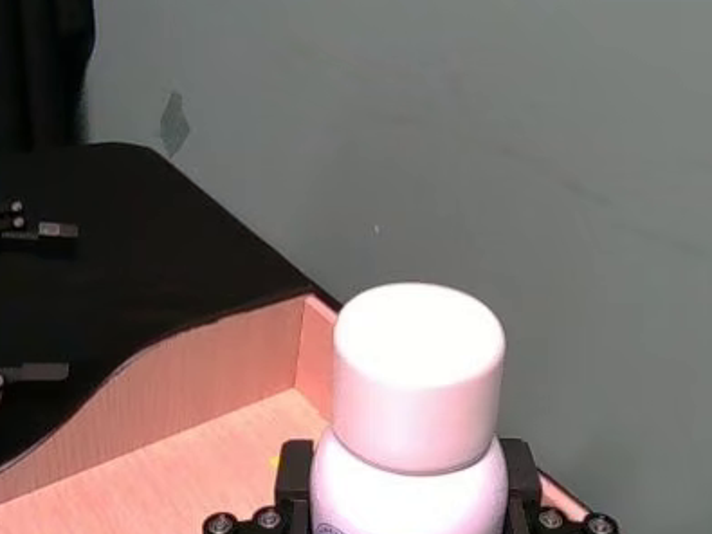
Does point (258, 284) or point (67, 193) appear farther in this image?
point (67, 193)

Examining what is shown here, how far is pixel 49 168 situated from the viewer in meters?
0.752

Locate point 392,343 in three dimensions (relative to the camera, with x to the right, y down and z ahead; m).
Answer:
(0.007, 0.014, 0.131)

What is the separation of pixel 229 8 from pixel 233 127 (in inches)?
4.36

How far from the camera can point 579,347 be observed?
16.56 inches

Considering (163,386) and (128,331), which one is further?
(128,331)

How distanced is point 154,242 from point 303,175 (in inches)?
5.97

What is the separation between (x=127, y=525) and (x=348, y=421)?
0.591 feet

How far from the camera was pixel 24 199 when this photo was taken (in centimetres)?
68.4

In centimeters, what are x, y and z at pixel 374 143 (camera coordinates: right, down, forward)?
(1.4, -9.2, 52.7)

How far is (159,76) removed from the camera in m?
0.790

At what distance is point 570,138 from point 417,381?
1.001 ft

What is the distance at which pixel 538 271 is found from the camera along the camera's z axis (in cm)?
43.3

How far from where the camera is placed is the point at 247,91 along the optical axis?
2.143 feet

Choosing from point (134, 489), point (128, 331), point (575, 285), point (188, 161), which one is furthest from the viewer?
point (188, 161)

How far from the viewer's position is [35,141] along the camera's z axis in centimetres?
94.1

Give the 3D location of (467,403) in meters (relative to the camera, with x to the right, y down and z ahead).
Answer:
(0.020, 0.024, 0.127)

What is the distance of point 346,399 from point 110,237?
0.558 m

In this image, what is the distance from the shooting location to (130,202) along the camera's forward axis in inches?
27.78

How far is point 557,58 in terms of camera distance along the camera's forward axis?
1.272ft

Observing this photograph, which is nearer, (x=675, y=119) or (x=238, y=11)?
(x=675, y=119)

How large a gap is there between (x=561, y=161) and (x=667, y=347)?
117 mm

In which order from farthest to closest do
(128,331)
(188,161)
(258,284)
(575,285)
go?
(188,161), (258,284), (128,331), (575,285)
